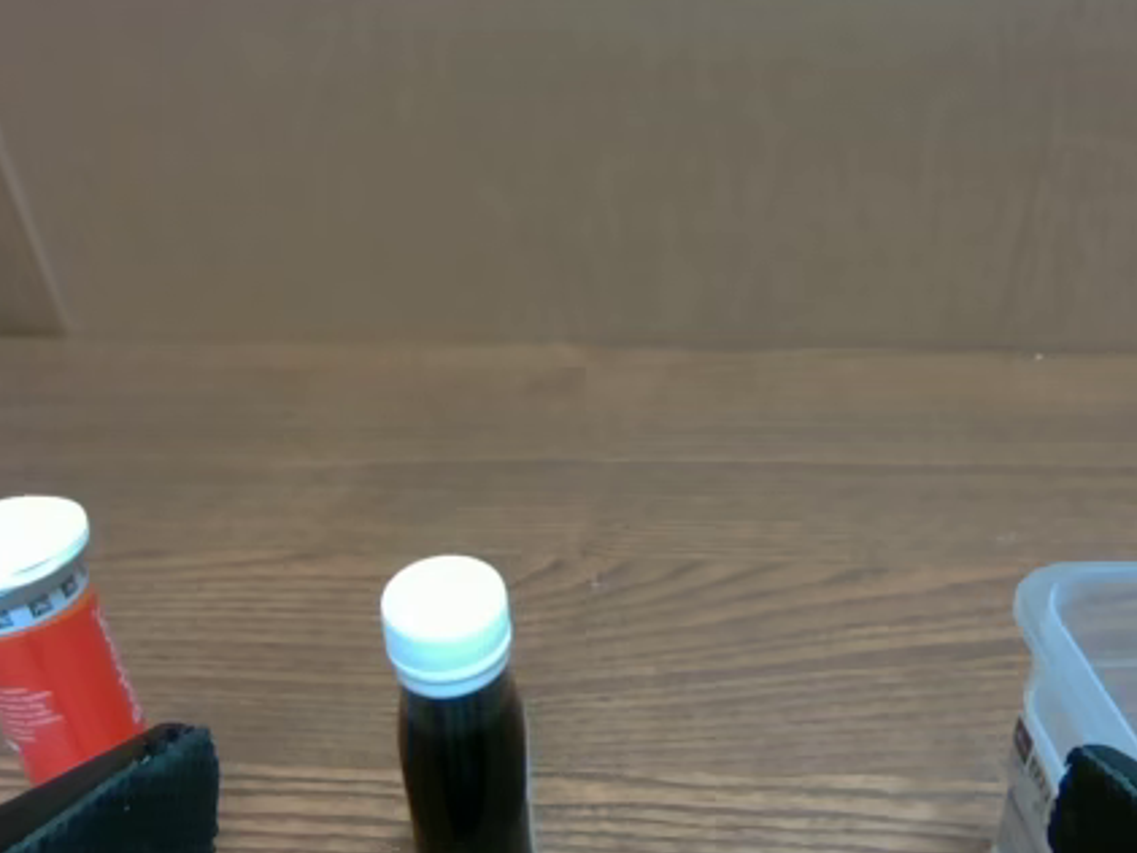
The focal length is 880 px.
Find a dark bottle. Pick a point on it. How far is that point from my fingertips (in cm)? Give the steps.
Where the fingertips would meet: at (623, 777), depth ≈ 9.5 cm
Dark bottle: at (446, 597), depth ≈ 20.7 cm
Forward = object depth - fingertip depth = 20.7 - 9.5 = 11.2 cm
Right of the fingertips ≈ -4.3 cm
Down from the fingertips ≈ -0.3 cm
Distance = √(forward² + right² + down²) = √(11.2² + (-4.3)² + (-0.3)²) = 12.0 cm
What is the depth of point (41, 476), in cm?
46.4
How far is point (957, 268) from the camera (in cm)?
58.0
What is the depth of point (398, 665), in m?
0.203
